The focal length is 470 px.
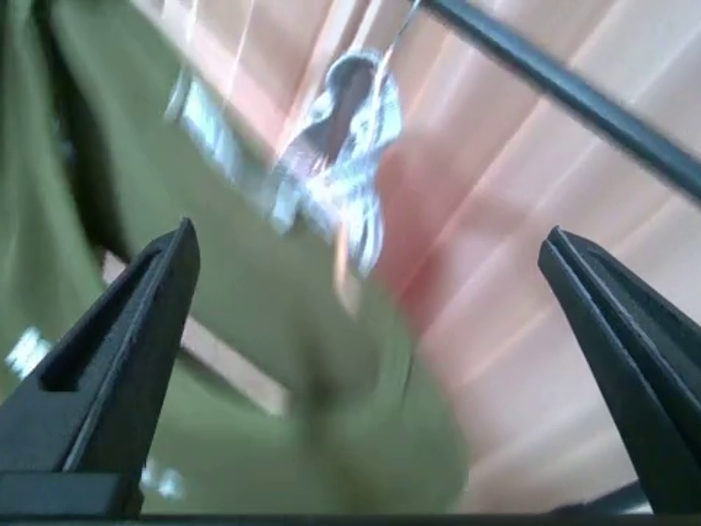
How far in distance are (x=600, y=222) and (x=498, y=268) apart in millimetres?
137

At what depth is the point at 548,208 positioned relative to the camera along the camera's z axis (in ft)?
1.825

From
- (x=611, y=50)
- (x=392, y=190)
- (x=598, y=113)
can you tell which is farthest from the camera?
(x=392, y=190)

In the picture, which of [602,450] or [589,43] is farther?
[602,450]

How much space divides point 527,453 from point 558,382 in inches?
6.40

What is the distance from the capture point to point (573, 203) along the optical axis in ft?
1.766

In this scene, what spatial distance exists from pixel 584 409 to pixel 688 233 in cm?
28.4

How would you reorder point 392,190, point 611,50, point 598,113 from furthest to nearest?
1. point 392,190
2. point 611,50
3. point 598,113

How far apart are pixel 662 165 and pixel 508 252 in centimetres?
33.6

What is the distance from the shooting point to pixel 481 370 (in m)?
0.723

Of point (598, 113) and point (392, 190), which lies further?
point (392, 190)

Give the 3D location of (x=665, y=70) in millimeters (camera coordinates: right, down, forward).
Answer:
(287, -175, 438)

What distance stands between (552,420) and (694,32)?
0.505 metres

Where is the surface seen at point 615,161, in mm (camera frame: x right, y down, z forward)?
(273, -105, 496)

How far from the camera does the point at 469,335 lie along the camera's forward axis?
2.317ft

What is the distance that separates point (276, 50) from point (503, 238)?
1.467 ft

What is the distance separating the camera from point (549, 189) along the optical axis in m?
0.545

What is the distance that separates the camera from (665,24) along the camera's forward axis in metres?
0.424

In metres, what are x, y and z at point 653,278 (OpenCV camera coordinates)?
(0.332, 0.017, 0.528)

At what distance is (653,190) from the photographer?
48.9 centimetres

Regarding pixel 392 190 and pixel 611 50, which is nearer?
pixel 611 50

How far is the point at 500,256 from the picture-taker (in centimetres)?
61.9

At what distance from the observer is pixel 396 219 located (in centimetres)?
69.1
